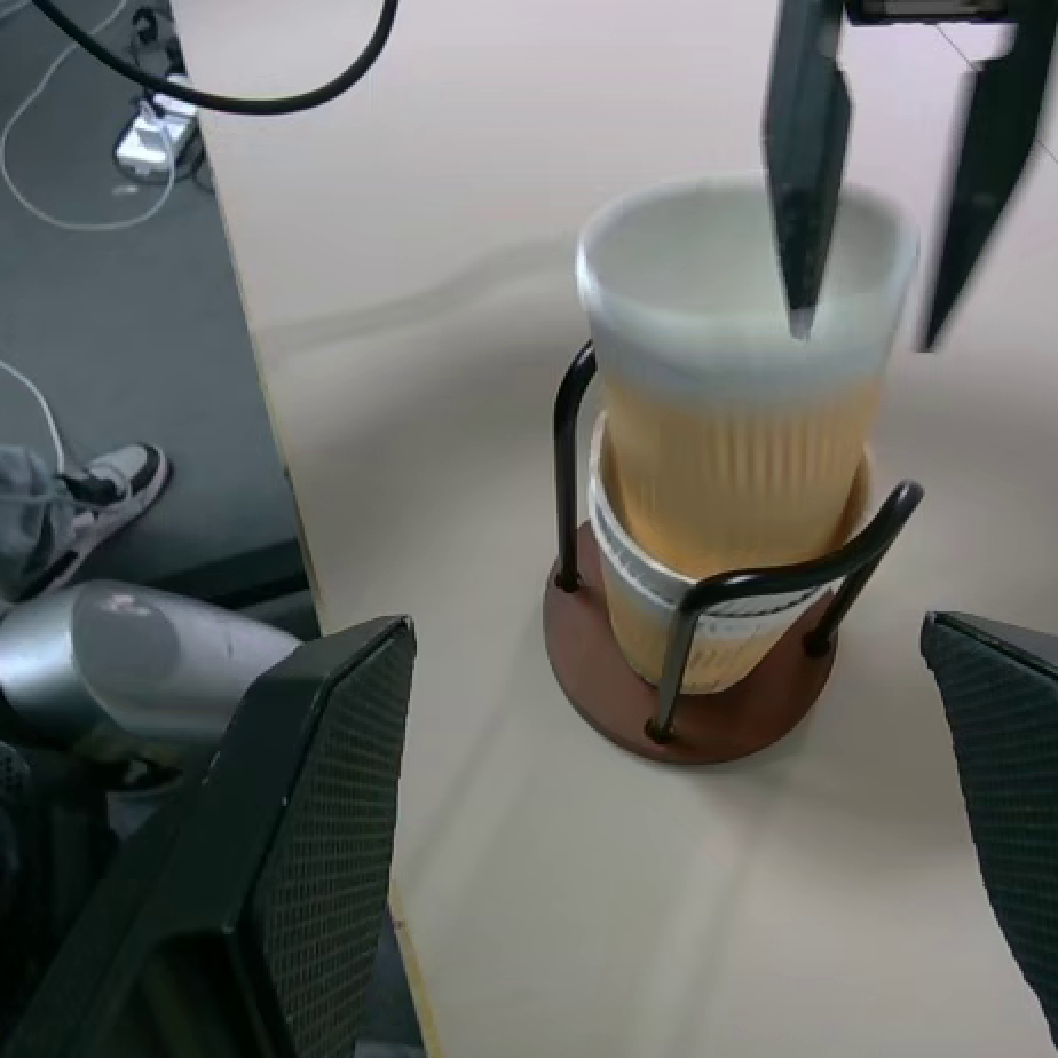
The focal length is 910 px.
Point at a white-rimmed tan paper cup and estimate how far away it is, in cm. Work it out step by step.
Location: (740, 422)
Edge pixels: (605, 392), (886, 350)
Apparent size = √((886 − 605)² + (392 − 350)²) = 284 px
Actual size ≈ 5.7 cm
Distance = focal length × actual size / apparent size = 910 × 5.7 / 284 = 18.3 cm
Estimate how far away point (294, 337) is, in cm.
39.0
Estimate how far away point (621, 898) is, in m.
0.283
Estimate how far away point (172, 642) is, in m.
0.468
